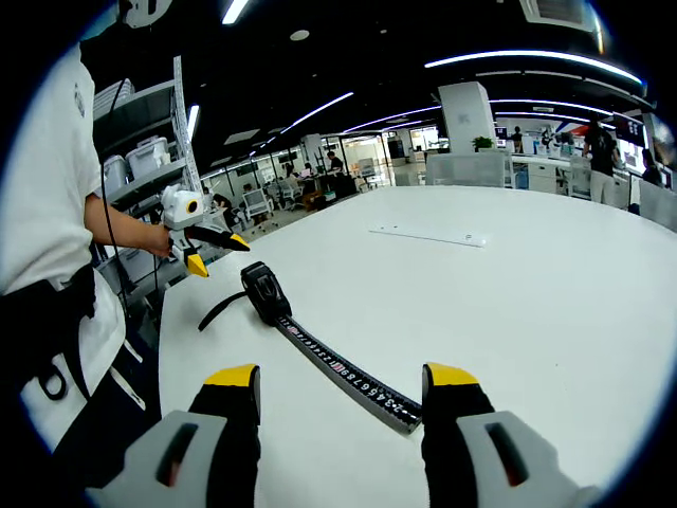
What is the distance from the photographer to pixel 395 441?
5.26 inches

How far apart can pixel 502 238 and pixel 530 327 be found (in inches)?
10.07

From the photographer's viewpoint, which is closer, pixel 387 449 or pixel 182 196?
pixel 387 449

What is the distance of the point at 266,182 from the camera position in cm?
544.3

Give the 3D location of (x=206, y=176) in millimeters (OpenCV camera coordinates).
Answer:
(-3782, -2343, 5040)

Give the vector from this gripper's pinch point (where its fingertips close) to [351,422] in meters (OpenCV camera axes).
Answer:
(0.003, 0.081, 0.034)

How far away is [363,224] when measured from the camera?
653mm

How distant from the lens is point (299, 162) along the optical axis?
549.5 centimetres

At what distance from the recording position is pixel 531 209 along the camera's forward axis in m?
0.478

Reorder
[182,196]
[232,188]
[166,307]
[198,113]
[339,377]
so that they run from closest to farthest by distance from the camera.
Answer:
[339,377] → [182,196] → [166,307] → [198,113] → [232,188]

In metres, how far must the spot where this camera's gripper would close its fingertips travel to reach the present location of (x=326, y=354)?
0.120

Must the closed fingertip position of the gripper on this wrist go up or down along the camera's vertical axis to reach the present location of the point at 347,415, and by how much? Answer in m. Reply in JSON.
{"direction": "down", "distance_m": 0.078}

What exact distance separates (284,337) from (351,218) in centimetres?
52.8

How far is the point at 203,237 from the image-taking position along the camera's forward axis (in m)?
0.382

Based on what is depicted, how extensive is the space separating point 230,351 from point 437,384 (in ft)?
0.970

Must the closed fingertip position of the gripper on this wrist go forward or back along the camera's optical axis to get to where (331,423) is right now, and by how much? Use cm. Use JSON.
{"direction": "forward", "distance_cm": 3.7}

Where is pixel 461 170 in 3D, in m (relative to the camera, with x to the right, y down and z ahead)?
(0.561, -0.426, 0.893)

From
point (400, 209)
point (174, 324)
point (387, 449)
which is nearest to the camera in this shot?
point (387, 449)

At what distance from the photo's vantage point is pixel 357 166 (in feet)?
17.419

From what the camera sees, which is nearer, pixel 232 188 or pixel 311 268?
pixel 311 268

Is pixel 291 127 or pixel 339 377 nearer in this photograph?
pixel 339 377

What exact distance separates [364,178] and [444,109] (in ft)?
8.663

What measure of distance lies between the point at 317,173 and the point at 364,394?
5.765m

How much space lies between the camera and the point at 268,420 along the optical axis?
0.171 meters

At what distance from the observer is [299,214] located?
15.413 ft

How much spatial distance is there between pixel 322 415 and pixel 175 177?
5.191 feet

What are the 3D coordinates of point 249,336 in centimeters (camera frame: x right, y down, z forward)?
(-14.2, 11.3, 30.3)
